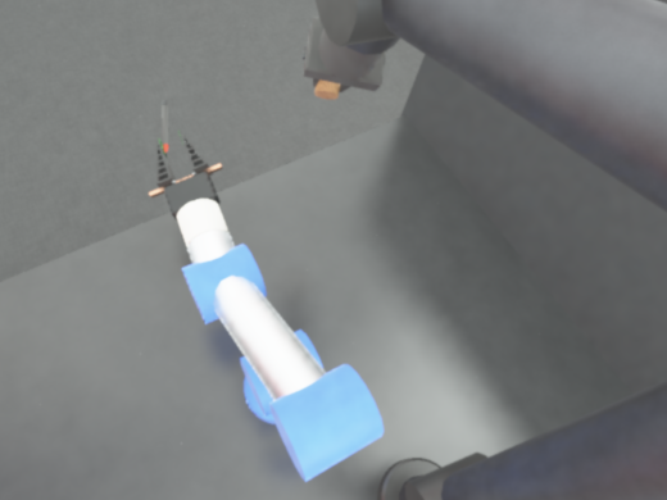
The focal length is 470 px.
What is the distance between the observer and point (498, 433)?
30.90 inches

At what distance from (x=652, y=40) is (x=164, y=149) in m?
0.705

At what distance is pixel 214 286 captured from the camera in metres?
0.624

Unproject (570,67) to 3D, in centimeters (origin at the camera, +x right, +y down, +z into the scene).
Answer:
(10.3, -7.9, 20.7)

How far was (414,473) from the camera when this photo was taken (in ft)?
2.317

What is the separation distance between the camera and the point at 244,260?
64.4cm

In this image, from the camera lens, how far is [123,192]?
1.805 meters

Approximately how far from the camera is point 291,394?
19.23 inches

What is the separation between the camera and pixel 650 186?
0.630 feet

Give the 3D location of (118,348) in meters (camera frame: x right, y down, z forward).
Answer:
(-0.349, 0.159, 0.756)

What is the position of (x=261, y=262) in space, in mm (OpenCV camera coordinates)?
(-134, 22, 859)

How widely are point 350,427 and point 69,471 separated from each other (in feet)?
1.541

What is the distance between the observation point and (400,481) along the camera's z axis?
0.699 meters

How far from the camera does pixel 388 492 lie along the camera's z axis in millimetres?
689

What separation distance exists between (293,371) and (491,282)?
532mm

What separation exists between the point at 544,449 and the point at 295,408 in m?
0.229
